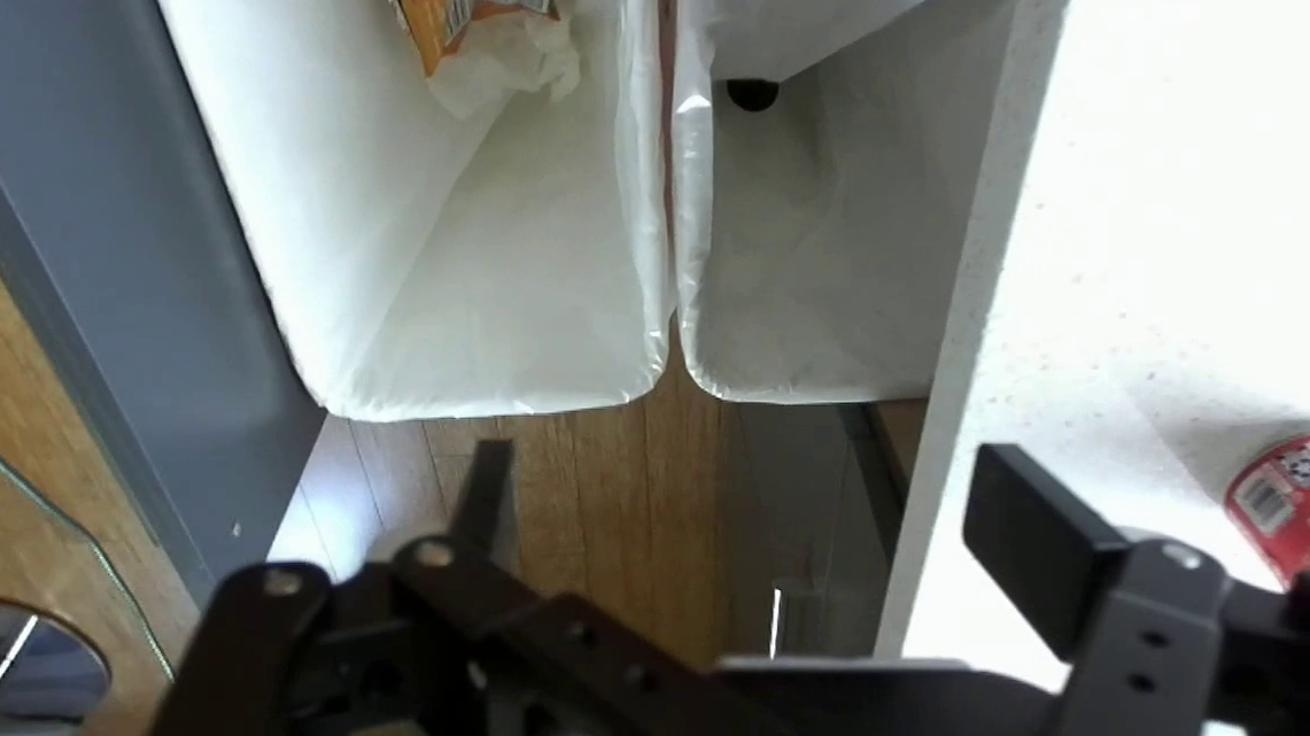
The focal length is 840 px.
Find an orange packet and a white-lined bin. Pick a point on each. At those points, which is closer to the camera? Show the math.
Orange packet: at (438, 21), depth ≈ 82.9 cm
White-lined bin: at (501, 311), depth ≈ 70.5 cm
Compare the depths: 70.5 < 82.9
Closer to the camera: white-lined bin
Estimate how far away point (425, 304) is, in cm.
72.6
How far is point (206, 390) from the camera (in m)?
0.505
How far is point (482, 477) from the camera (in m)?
0.140
